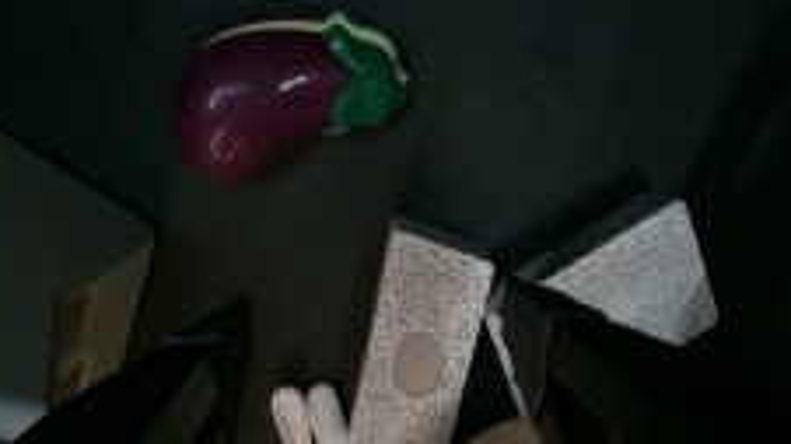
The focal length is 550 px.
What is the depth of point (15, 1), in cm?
21.1
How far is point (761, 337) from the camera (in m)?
0.202
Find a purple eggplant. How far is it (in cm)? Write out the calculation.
Pixel: (250, 96)
Endpoints: (177, 130), (390, 42)
Span in pixels = sqrt((390 - 177)^2 + (130 - 42)^2) = 230 px
Actual span: about 7.4 cm
Distance = focal length * actual span / span in pixels = 550 * 7.4 / 230 = 17.7 cm
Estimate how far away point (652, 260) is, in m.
0.184
